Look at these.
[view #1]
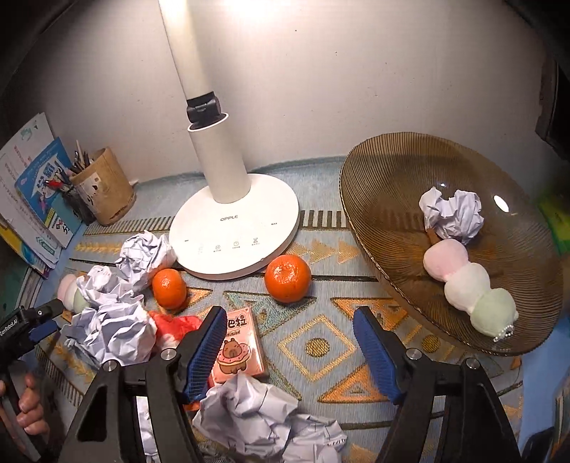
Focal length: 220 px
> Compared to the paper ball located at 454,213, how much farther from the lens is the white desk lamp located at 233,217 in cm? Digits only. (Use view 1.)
6.6
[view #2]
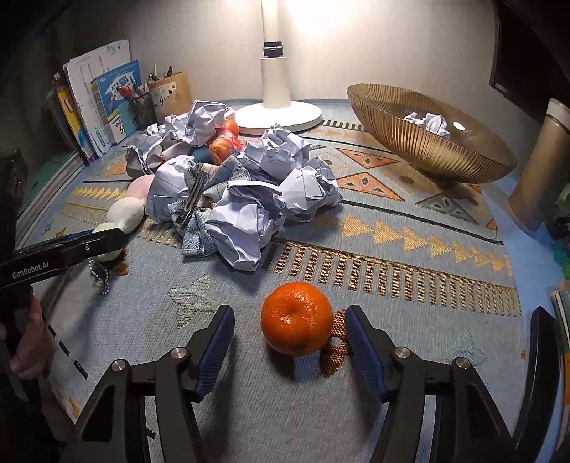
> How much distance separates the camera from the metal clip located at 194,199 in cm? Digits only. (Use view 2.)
16.8
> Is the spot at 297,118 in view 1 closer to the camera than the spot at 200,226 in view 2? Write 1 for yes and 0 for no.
0
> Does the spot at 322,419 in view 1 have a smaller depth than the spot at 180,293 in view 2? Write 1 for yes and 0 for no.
1
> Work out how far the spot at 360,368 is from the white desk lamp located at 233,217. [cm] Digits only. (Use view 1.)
19.7
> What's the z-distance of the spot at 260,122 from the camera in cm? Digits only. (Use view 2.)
29.1
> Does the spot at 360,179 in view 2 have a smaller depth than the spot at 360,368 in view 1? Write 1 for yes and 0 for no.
0
